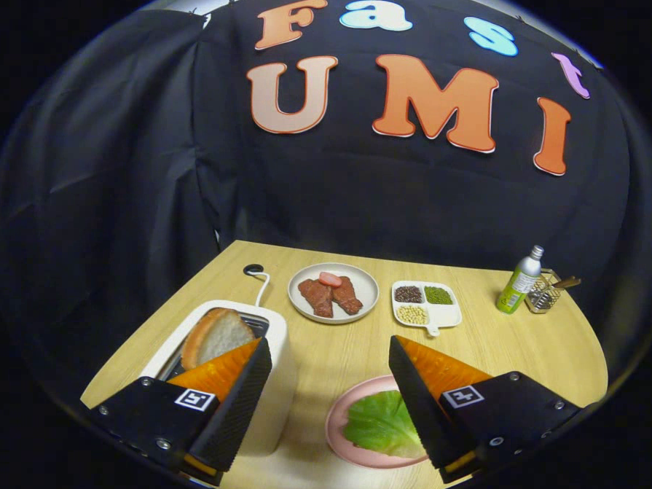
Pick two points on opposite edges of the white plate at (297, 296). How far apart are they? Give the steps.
Actual size ≈ 20.3 cm
Opposite edges: (288, 293), (379, 293)
Apparent size = 379 - 288 = 91 px
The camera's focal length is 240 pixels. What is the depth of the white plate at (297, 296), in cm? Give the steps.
Distance = focal length · actual size / apparent size = 240 · 20.3 / 91 = 53.5 cm
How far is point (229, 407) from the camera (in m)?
0.065
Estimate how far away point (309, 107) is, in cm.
62.4
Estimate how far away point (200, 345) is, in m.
0.147
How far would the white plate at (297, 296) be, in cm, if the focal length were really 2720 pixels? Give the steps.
Distance = focal length · actual size / apparent size = 2720 · 20.3 / 91 = 606.8 cm
